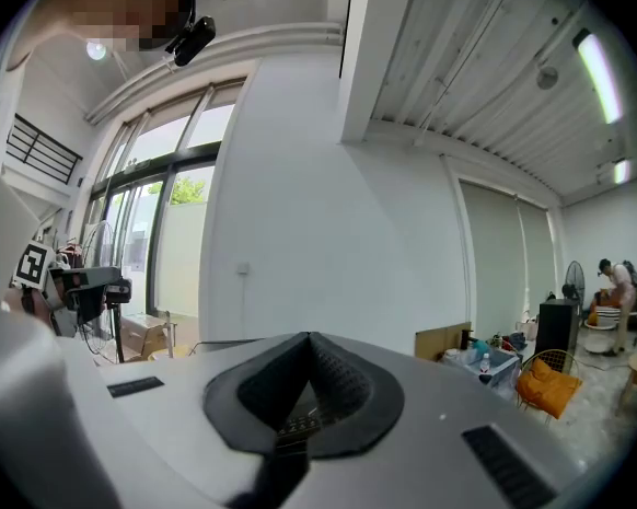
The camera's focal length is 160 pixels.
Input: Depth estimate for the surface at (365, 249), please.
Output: 49.6in
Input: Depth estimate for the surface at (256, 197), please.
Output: 49.9in
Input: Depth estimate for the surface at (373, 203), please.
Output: 51.9in
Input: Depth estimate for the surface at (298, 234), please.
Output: 49.0in
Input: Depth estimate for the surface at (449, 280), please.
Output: 50.2in
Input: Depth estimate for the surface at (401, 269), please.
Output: 49.5in
